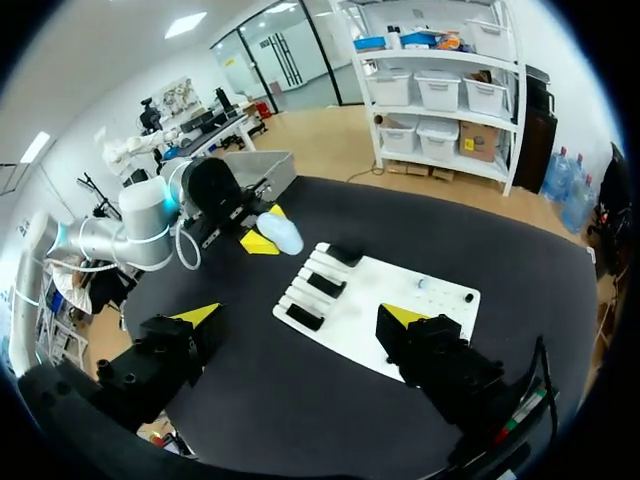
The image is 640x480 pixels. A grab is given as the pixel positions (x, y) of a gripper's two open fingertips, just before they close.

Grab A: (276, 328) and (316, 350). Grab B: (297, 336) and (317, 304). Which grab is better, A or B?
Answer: B

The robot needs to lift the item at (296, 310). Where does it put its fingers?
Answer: [[299, 332], [314, 308]]

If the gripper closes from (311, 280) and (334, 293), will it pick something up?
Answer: No

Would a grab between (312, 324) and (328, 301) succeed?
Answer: No

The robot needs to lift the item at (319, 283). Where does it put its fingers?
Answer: [[322, 300], [335, 278]]

